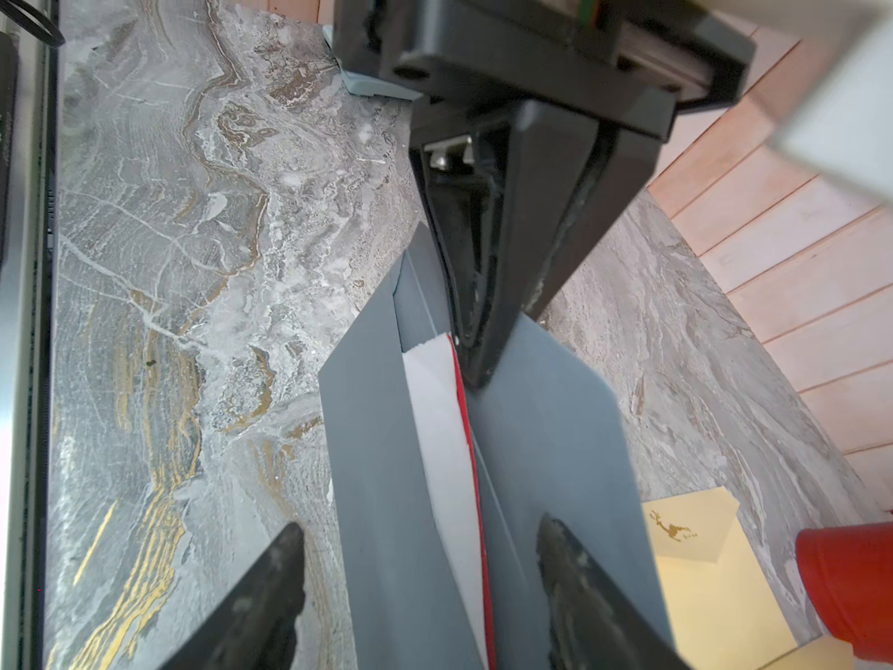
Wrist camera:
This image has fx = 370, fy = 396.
**how far is the envelope located at (x=729, y=626) in front of gripper along the direction its pointing
A) 2.0 centimeters B) 4.4 centimeters C) 9.7 centimeters**
C) 9.7 centimeters

**What lateral offset separates the envelope located at (x=729, y=626) from the gripper's fingertips?
A) 22.5 centimeters left B) 22.5 centimeters right**
B) 22.5 centimeters right

**In the wrist cam, what up/down offset separates the end effector's pointing axis from the envelope located at (x=729, y=626)?
A) 22.1 centimeters up B) 22.1 centimeters down**
B) 22.1 centimeters down

